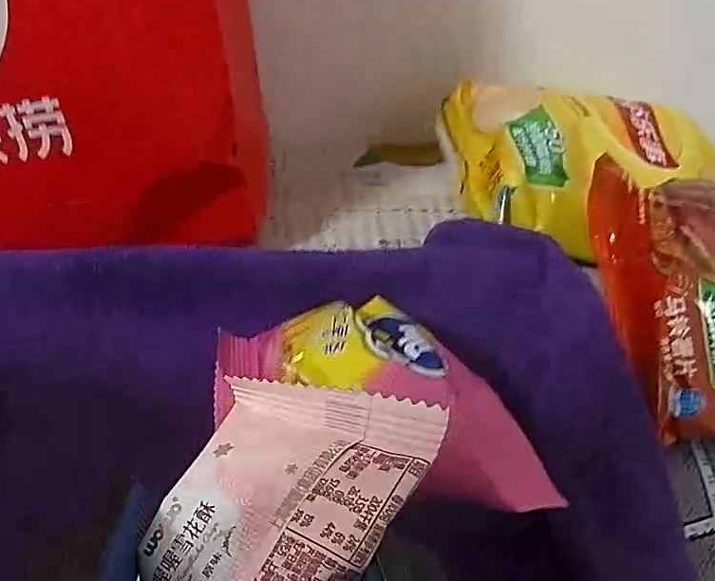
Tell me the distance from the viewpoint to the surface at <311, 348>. 6.0 inches
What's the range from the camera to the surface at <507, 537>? 6.8 inches
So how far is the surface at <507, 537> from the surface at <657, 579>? 2.1 inches
